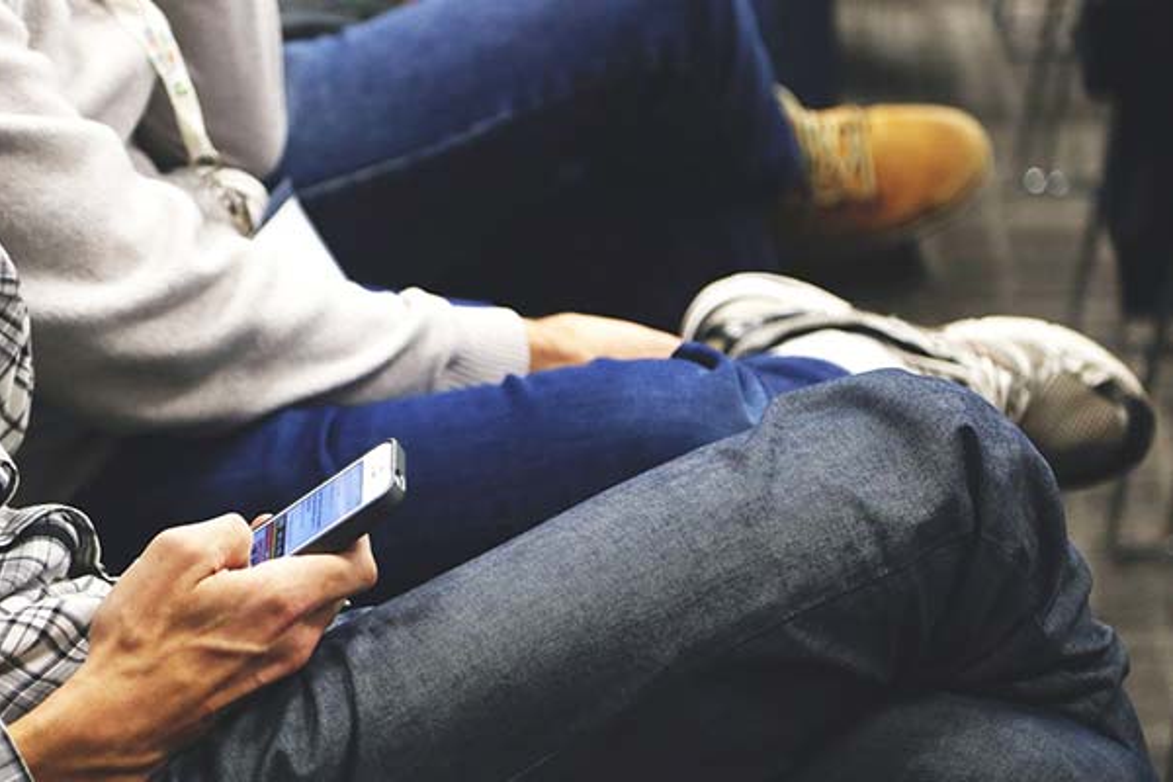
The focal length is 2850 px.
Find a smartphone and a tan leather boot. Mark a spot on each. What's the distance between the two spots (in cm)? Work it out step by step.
Smartphone: at (335, 509), depth ≈ 143.5 cm
Tan leather boot: at (882, 171), depth ≈ 233.4 cm
Offset in the image plane ≈ 50.6 cm
Depth offset = 233.4 − 143.5 = 89.9 cm
Total distance = √(offset in the image plane² + depth offset²) = √(50.6² + 89.9²) = 103.2 cm
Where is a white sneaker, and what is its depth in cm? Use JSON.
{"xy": [960, 352], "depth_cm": 179.3}
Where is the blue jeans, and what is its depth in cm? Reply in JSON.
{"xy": [452, 456], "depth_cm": 161.8}
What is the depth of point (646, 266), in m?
2.062
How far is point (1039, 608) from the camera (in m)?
1.470
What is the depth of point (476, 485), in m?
1.614
